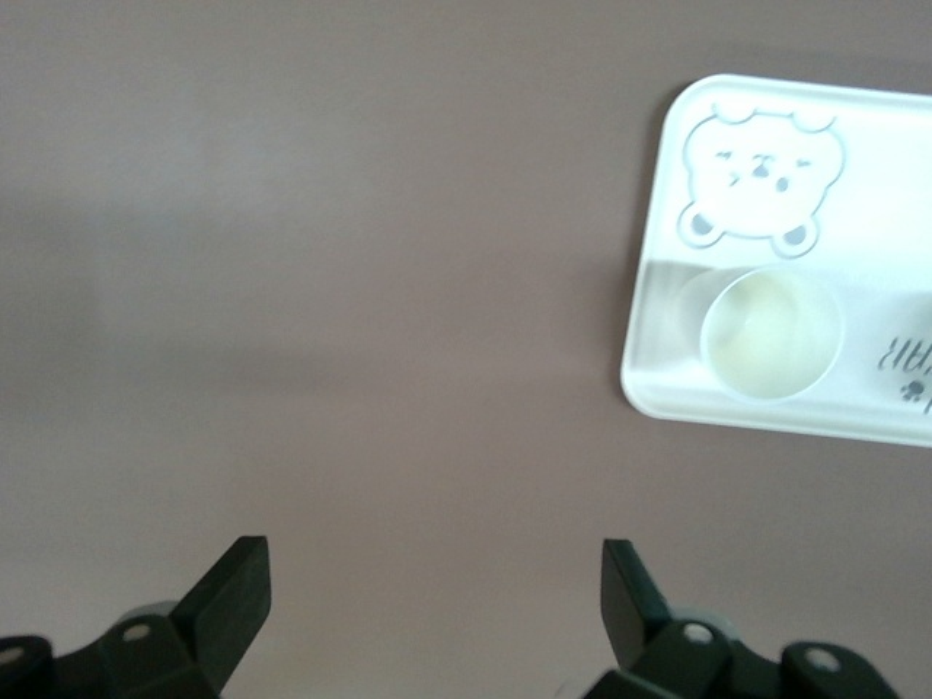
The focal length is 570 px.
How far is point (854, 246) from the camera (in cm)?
36.7
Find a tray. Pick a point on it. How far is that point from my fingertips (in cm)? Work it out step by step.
Where the fingertips would meet: at (435, 569), depth: about 16.4 cm
Tray: at (889, 190), depth: about 35.7 cm
Ahead = object depth - fingertip depth = 35.7 - 16.4 = 19.3 cm
Right of the fingertips: about 27.8 cm
Down from the fingertips: about -16.8 cm
Distance = sqrt(ahead^2 + right^2 + down^2) = sqrt(19.3^2 + 27.8^2 + (-16.8)^2) = 37.8 cm
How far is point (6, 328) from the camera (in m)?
0.402
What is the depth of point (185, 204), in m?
0.377
